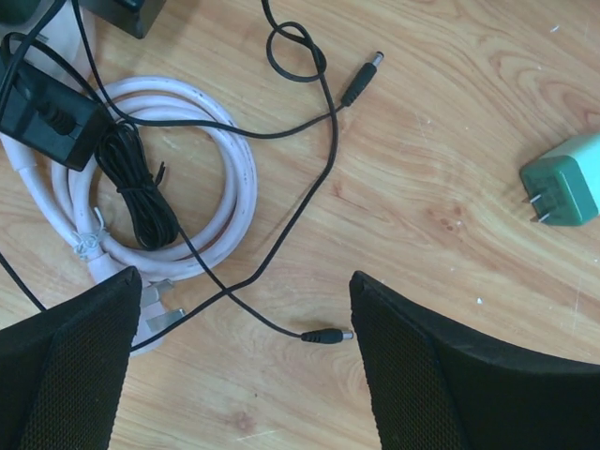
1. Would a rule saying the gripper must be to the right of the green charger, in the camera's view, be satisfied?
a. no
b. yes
a
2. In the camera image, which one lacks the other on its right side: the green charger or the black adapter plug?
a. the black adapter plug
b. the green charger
b
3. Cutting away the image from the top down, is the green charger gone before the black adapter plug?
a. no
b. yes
a
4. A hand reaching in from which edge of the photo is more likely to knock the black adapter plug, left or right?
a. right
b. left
b
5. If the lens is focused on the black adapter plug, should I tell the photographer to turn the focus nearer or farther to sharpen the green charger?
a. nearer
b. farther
b
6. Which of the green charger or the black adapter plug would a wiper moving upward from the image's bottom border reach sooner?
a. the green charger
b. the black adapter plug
a
